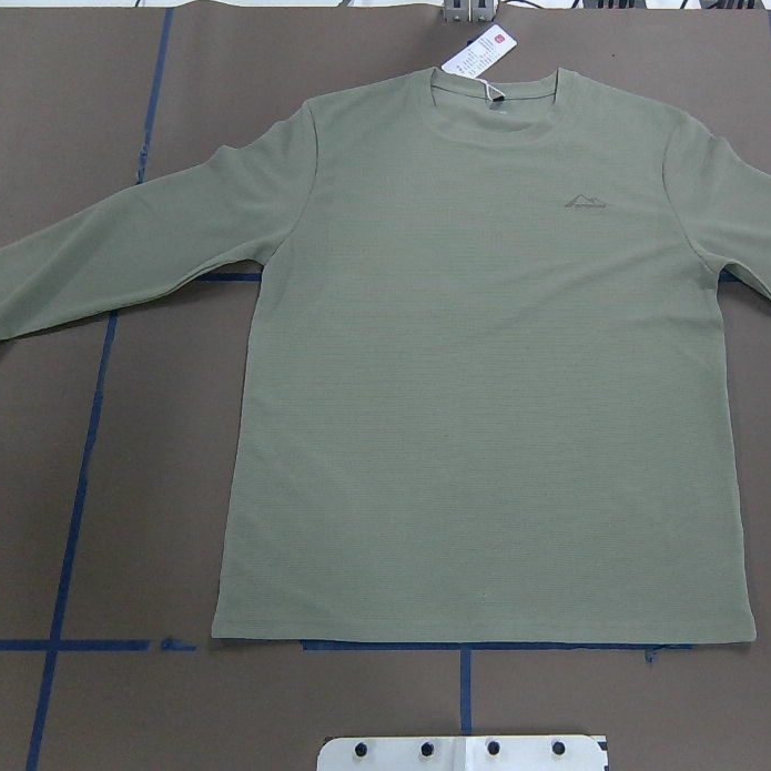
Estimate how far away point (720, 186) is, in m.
0.940
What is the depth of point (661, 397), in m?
0.847
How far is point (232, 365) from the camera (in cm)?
85.7
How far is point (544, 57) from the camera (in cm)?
101.9
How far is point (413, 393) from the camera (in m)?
0.847
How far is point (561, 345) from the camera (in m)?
0.866
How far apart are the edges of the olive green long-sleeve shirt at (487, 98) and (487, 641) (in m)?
0.648
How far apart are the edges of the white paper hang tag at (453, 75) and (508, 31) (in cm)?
9.9
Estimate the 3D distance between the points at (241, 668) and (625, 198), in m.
0.664
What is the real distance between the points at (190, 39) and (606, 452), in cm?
75.2
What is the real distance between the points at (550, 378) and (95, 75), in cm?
70.0
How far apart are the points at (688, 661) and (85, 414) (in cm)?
67.4
